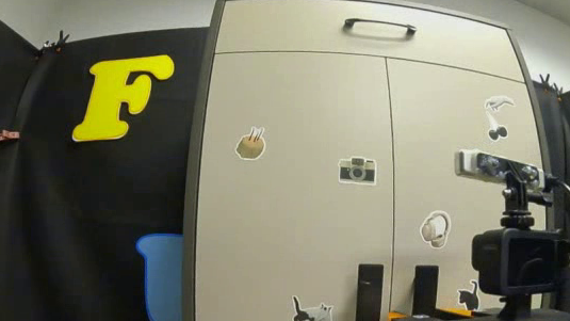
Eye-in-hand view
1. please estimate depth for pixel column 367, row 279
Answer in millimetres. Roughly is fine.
366 mm
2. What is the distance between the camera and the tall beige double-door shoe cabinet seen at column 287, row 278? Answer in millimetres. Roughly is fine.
401 mm
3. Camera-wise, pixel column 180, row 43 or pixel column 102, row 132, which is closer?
Pixel column 102, row 132
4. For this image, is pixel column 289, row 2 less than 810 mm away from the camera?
Yes
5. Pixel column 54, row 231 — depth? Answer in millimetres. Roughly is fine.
763 mm
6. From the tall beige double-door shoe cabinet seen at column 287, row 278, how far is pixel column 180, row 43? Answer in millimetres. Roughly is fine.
908 mm
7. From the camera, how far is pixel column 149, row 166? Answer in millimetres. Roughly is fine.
854 mm
